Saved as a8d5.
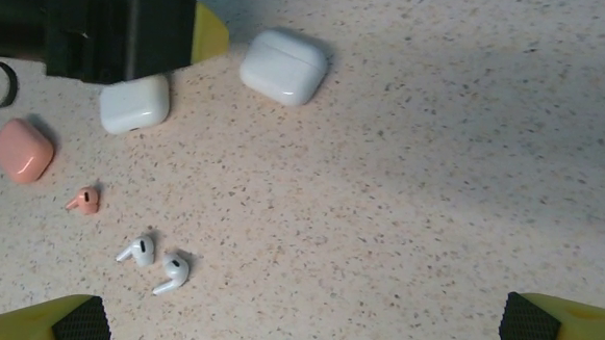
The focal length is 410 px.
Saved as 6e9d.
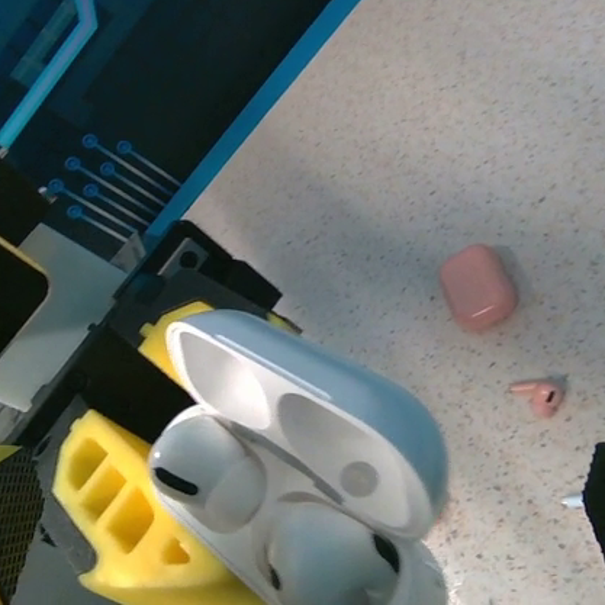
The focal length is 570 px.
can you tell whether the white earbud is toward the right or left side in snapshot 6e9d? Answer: left
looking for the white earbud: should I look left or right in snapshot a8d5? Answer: left
